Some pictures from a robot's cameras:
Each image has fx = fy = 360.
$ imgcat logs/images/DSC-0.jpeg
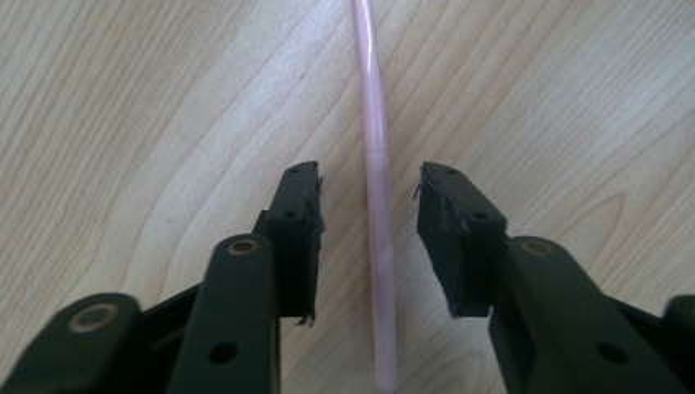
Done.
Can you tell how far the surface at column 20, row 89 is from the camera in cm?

11.7 cm

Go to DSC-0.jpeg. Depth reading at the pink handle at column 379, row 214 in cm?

12.7 cm

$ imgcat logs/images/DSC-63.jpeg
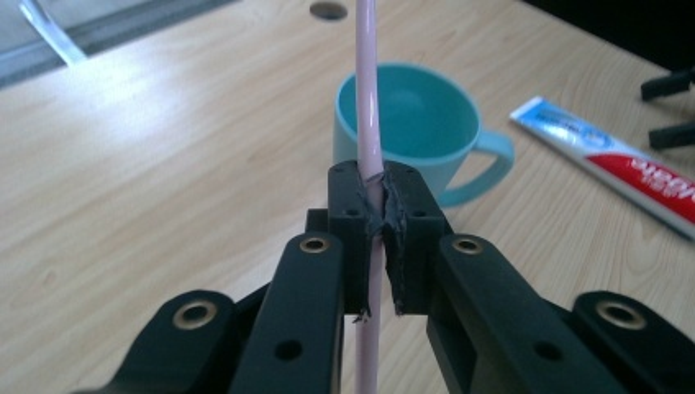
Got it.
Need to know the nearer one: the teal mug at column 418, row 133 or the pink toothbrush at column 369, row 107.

the pink toothbrush

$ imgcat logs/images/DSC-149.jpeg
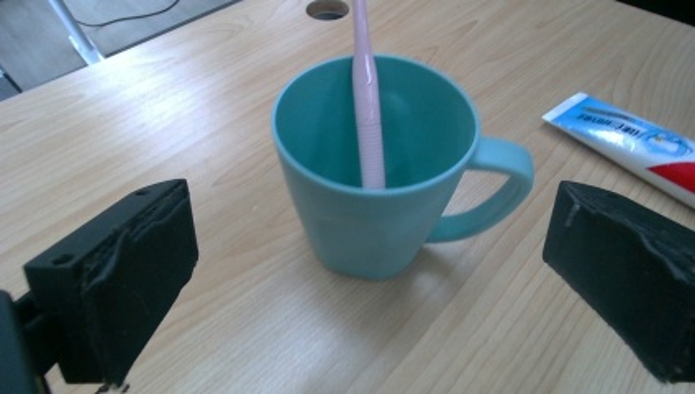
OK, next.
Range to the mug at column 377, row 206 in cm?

13.0 cm

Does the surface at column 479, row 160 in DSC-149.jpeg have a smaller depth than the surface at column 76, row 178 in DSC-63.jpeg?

yes

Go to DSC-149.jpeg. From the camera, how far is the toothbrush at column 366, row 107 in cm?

16.8 cm

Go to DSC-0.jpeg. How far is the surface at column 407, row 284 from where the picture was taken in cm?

13.3 cm

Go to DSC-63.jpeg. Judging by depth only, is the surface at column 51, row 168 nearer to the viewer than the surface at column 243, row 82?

yes

